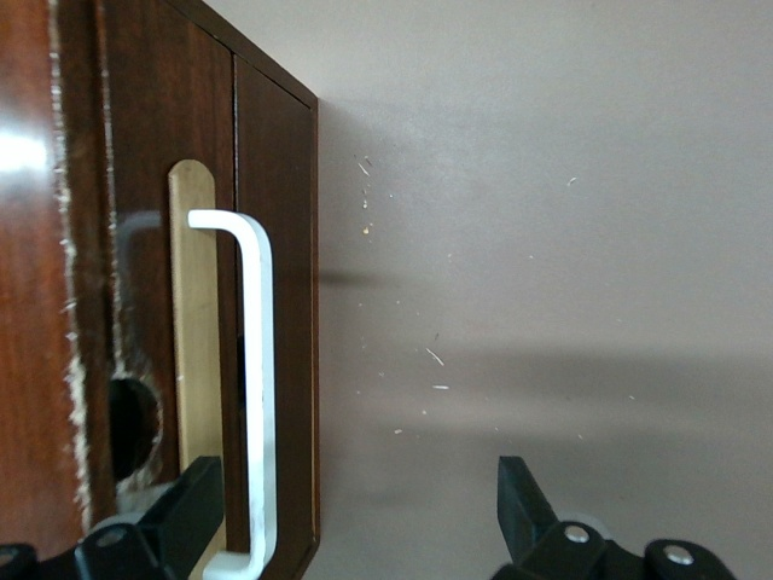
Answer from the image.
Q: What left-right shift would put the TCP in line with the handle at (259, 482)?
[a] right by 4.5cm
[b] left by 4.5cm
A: [b] left by 4.5cm
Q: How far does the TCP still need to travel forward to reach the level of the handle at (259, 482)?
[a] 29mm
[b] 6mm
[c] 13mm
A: [a] 29mm
